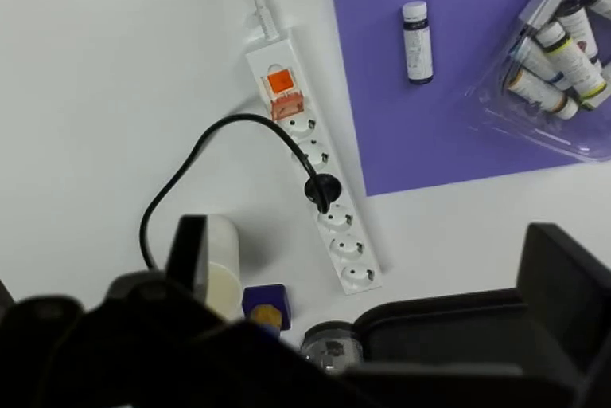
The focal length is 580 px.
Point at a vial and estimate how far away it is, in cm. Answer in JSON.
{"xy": [415, 9], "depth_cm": 54.6}
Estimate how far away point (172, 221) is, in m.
0.71
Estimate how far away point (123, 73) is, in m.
0.62
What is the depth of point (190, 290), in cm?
12.5
